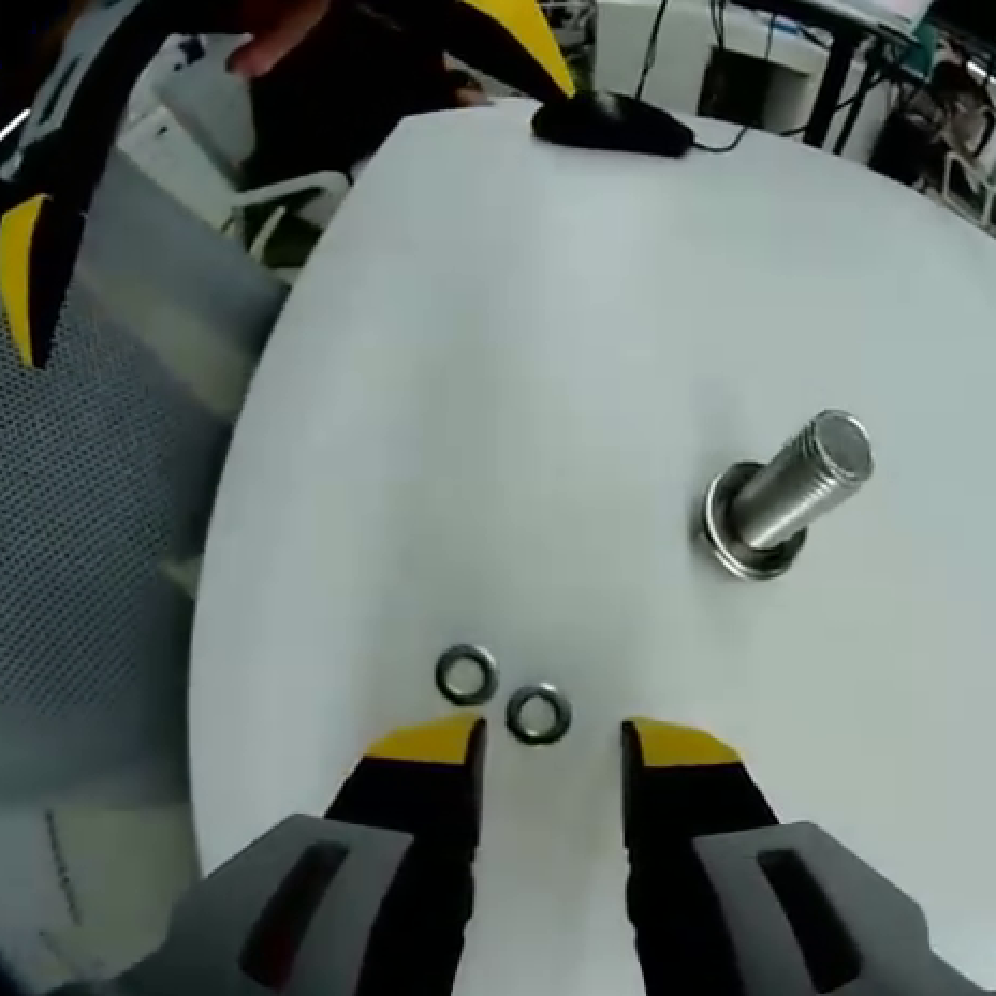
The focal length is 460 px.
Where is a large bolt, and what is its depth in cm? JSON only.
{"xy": [758, 505], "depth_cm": 11.0}
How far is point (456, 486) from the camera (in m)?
0.153
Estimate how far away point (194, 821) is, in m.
0.116
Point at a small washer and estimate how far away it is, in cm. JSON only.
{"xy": [548, 696], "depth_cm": 13.0}
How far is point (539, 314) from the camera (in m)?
0.176
